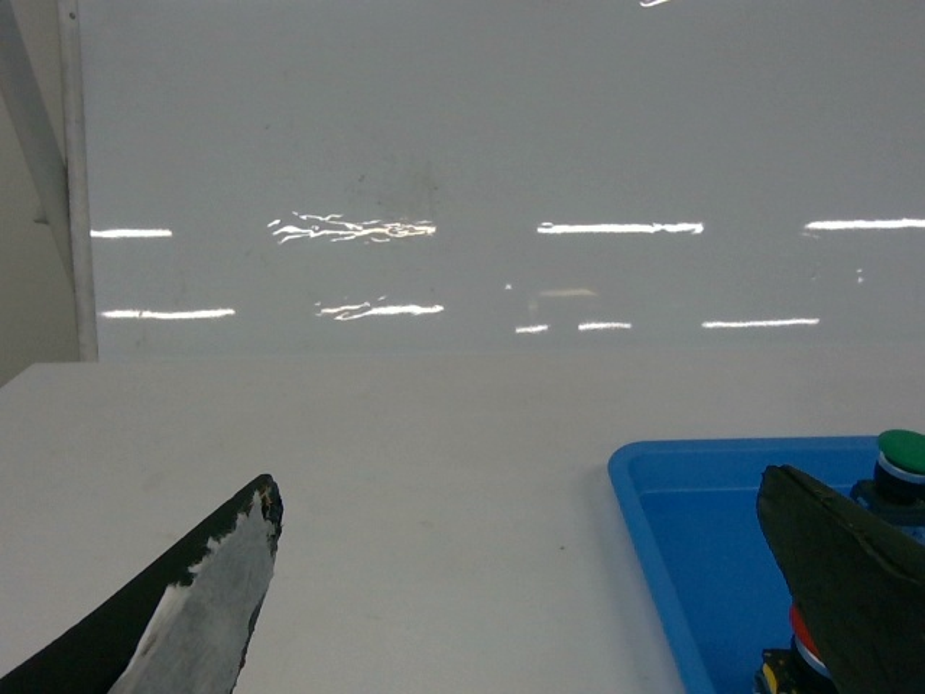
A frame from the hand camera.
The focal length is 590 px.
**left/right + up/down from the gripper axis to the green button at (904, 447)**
241 mm to the right / 145 mm down

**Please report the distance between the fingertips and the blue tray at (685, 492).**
365 mm

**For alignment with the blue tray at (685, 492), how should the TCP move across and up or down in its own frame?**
146 mm to the right / 229 mm down

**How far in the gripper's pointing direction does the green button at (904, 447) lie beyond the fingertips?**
190 mm

